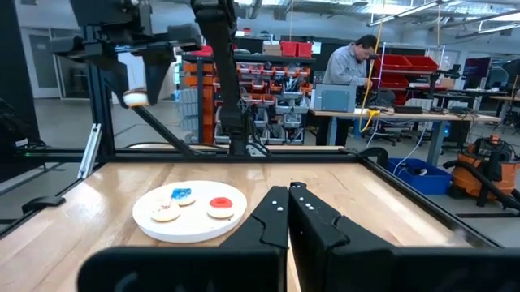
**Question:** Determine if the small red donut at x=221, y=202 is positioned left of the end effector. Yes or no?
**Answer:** Yes.

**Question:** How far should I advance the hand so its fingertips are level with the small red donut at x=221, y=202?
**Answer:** 30.8 centimetres.

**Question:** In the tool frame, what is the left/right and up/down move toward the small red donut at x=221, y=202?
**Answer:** 8.3 centimetres to the left and 20.1 centimetres down.

